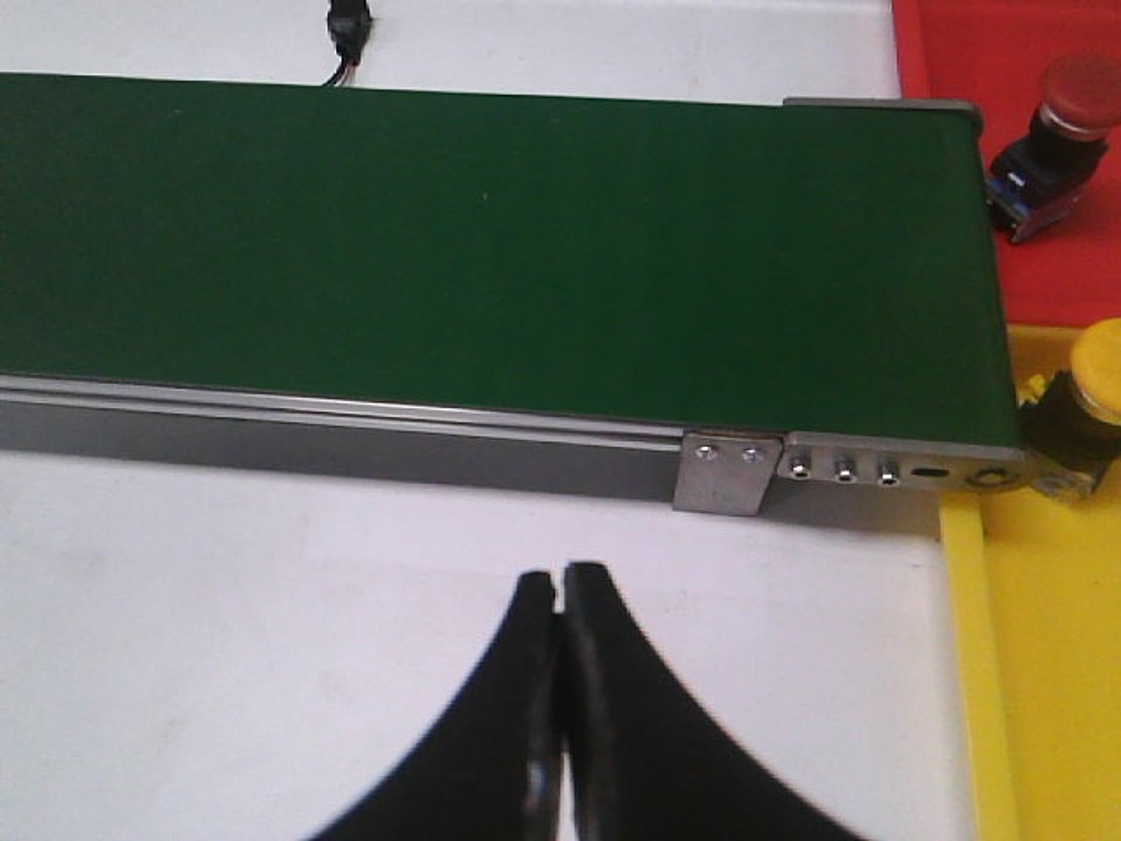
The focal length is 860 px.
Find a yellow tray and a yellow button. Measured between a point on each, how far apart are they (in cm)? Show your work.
Yellow tray: at (1034, 561), depth: about 33.0 cm
Yellow button: at (1095, 354), depth: about 28.8 cm
Difference across the image: about 7.6 cm
Depth difference = 33.0 - 28.8 = 4.2 cm
Total distance = sqrt(difference across the image^2 + depth difference^2) = sqrt(7.6^2 + 4.2^2) = 8.7 cm
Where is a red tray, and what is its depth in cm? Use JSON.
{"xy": [978, 51], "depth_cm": 46.0}
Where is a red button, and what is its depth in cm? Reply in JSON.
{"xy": [1079, 86], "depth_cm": 34.2}
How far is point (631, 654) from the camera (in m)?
0.088
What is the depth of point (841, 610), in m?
0.326
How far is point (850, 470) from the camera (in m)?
0.289
